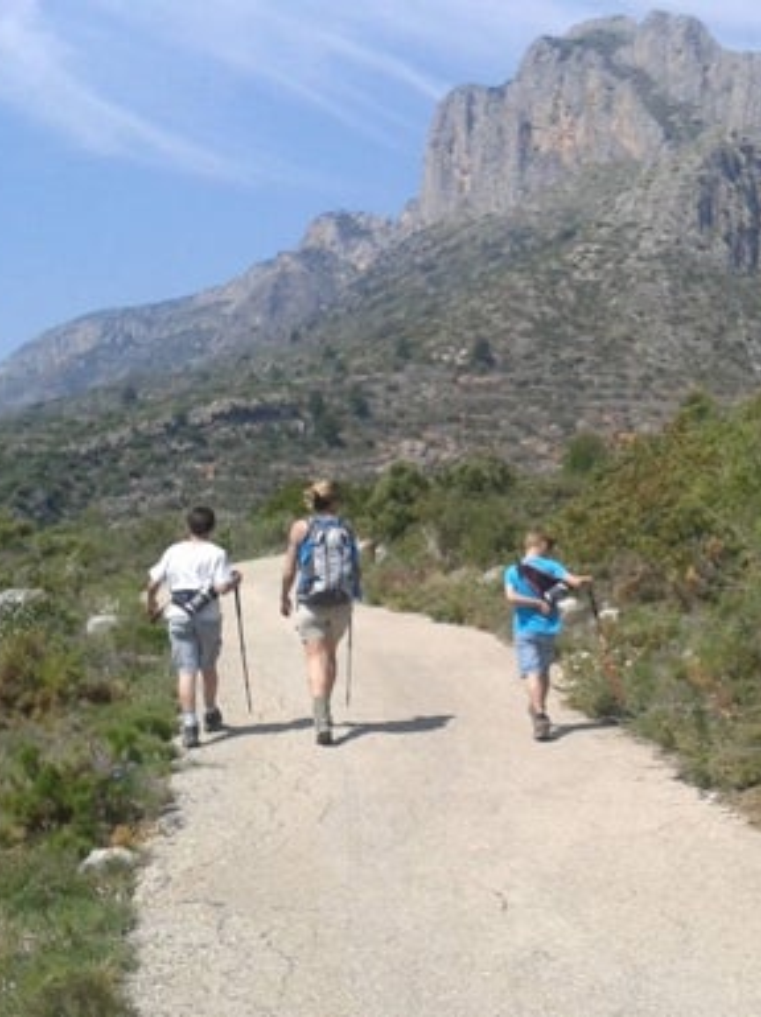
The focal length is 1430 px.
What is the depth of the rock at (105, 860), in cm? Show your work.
Edge pixels: (80, 861), (139, 856)
Real size ≈ 32.4 cm
Size in pixels = sqrt((139 - 80)^2 + (861 - 856)^2) = 59 px
Depth = focal length * real size / size in pixels = 1430 * 32.4 / 59 = 785.3 cm
